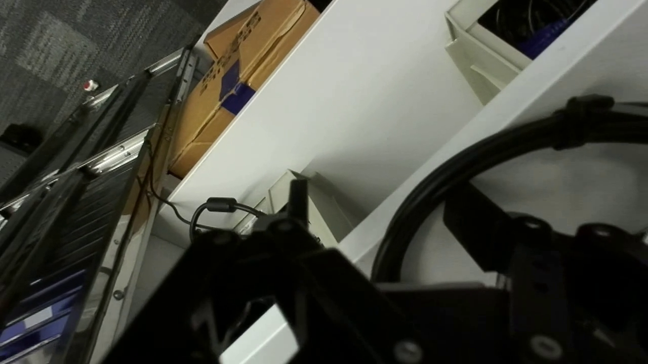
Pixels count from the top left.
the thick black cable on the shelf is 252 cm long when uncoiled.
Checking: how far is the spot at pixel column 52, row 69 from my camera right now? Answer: 1244 mm.
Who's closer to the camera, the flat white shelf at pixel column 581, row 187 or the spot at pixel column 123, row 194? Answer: The flat white shelf at pixel column 581, row 187.
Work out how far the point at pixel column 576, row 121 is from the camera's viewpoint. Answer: 144 mm.
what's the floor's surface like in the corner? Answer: grey patterned carpet
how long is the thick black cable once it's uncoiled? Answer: 252 cm
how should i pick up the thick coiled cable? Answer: grip the bundle, avoid sharp bends
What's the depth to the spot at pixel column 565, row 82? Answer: 155 mm.
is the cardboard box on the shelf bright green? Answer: no, the cardboard box is brown.
